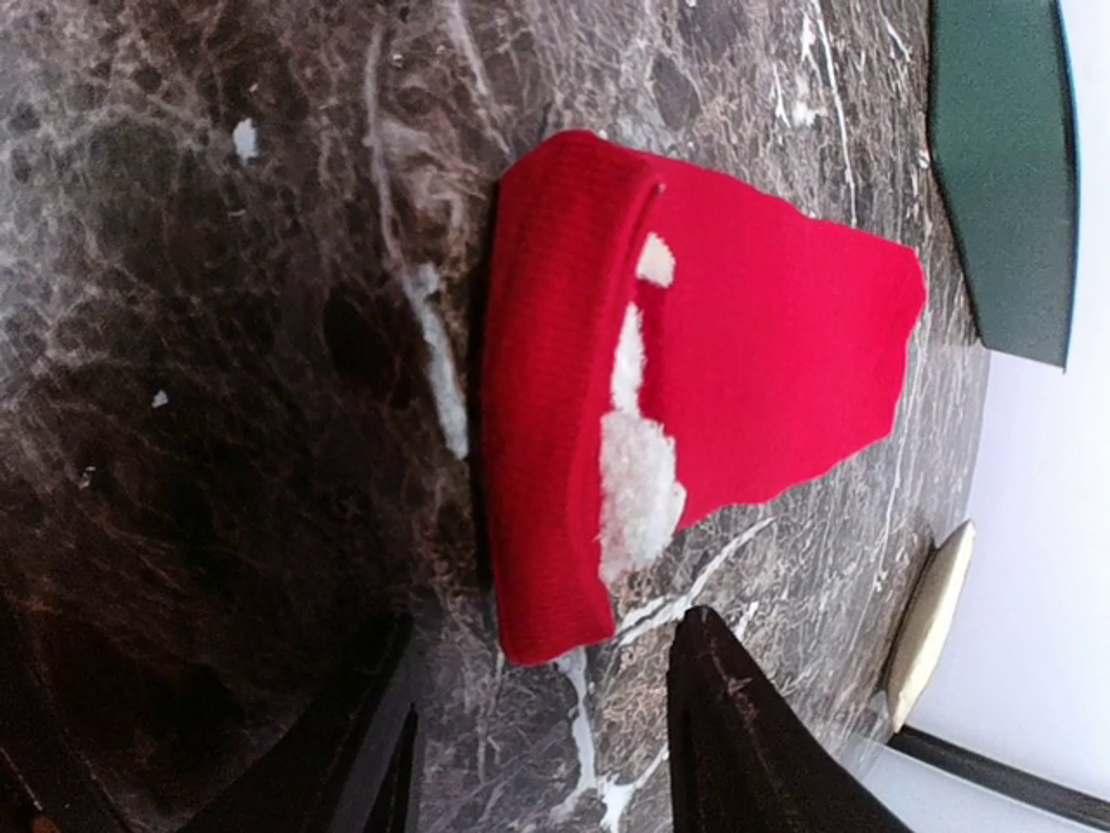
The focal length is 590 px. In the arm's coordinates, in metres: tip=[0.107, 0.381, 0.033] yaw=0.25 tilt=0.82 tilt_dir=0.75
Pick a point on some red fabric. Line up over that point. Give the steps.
Red fabric: at (776, 337)
Spot straight below the gripper: (528, 619)
Gap right in the picture ≈ 0.088 m
Gap up in the picture ≈ 0.034 m
Picture right, in the arm's axes = (cos(yaw), sin(yaw)) = (cos(0.25), sin(0.25)) = (0.969, 0.247)
Picture up, in the arm's axes = (-sin(yaw), cos(yaw)) = (-0.247, 0.969)
Move = gap right * picture right + gap up * picture up = 0.088 * (0.969, 0.247) + 0.034 * (-0.247, 0.969) = (0.077, 0.055) m
Goal = tip + move = (0.107, 0.381) + (0.077, 0.055) = (0.184, 0.436) m
Length of the move = sqrt(0.077^2 + 0.055^2) = 0.095 m
Lined up before the move (within 0.02 m)? 0.095 >= 0.02, so no
